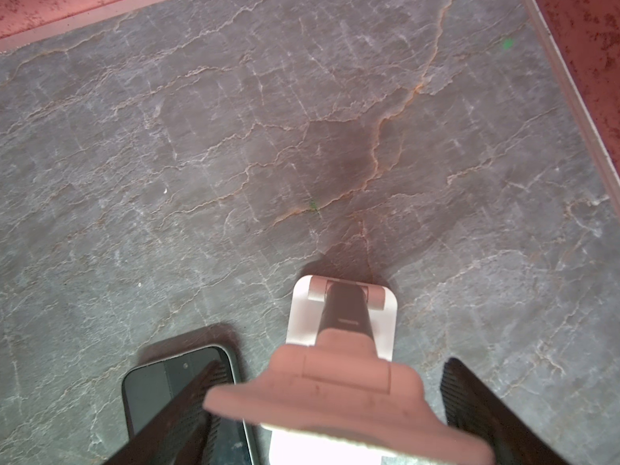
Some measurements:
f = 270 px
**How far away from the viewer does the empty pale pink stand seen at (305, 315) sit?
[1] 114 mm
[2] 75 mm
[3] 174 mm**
[3]

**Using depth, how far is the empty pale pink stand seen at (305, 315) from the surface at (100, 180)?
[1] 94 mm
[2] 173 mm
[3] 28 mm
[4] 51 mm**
[2]

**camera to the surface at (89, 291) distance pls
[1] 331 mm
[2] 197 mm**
[2]

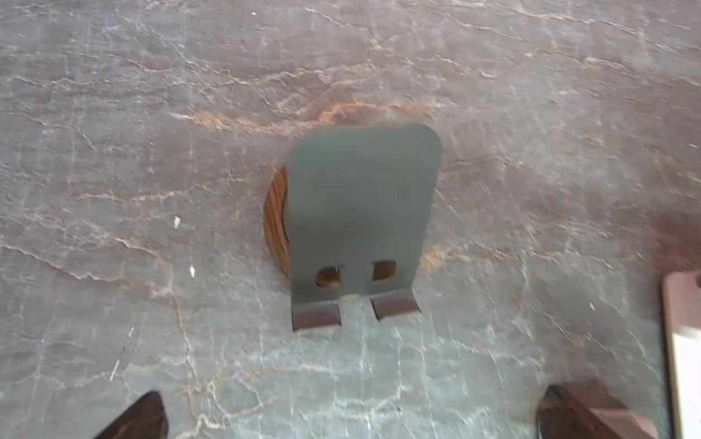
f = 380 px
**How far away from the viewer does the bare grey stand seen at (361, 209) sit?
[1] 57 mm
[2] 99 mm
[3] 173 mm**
[3]

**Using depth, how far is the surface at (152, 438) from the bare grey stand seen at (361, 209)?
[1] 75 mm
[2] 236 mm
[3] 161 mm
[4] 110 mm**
[4]

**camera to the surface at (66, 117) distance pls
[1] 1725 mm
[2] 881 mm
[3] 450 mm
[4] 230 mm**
[4]

